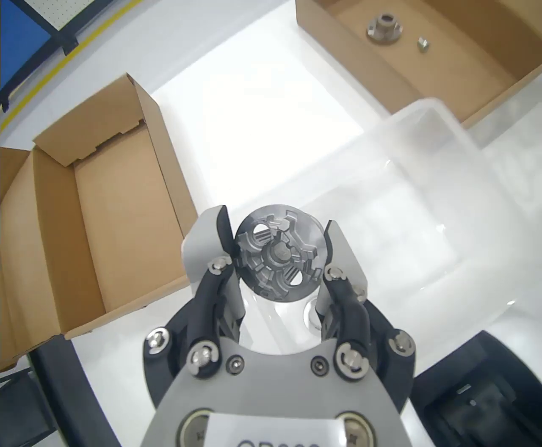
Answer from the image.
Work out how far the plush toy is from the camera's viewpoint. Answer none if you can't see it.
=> none
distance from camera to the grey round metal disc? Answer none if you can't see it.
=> 4.8 inches
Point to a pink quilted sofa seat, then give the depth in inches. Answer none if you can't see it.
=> none
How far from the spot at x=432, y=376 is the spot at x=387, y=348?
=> 27.9 inches
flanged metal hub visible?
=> yes
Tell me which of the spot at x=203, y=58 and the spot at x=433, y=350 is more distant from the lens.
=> the spot at x=203, y=58
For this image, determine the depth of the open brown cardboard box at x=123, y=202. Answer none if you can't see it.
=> 13.3 inches
